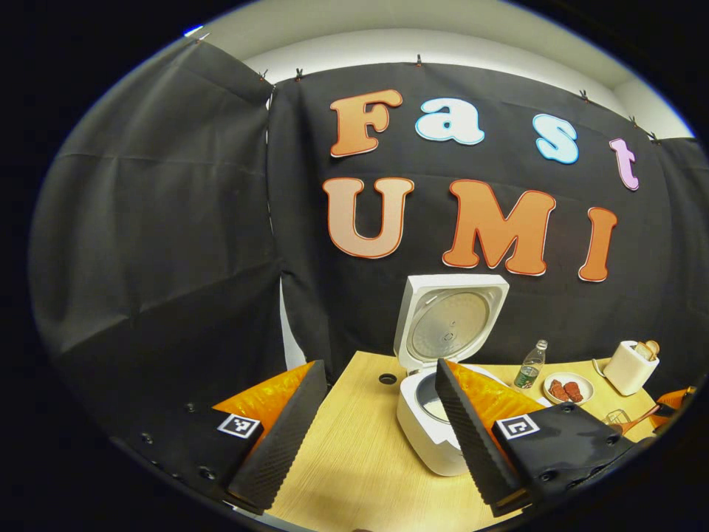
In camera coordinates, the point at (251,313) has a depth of 0.767 metres.
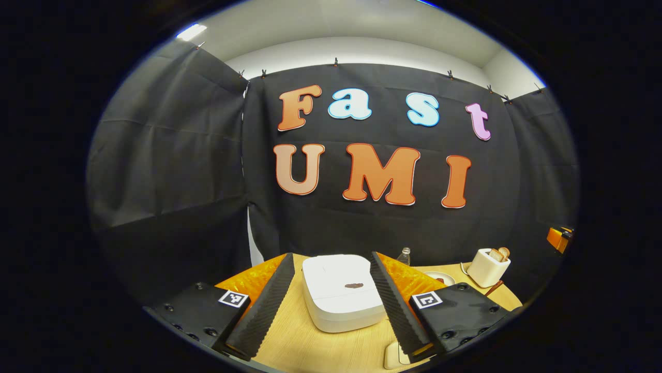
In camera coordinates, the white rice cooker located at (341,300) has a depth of 0.300 metres.
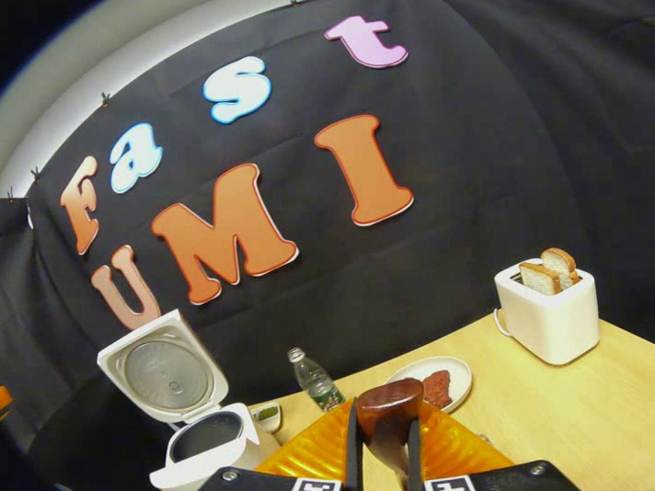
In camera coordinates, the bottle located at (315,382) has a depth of 0.509 metres.
